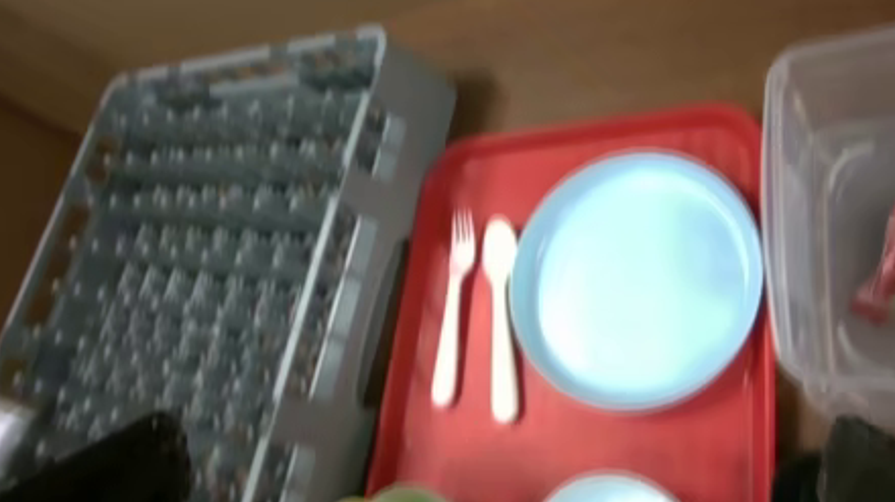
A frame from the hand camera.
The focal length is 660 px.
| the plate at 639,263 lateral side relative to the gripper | right |
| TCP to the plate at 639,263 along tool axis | 34.2 centimetres |
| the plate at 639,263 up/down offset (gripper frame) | down: 16.5 centimetres |
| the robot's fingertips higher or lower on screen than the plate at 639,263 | lower |
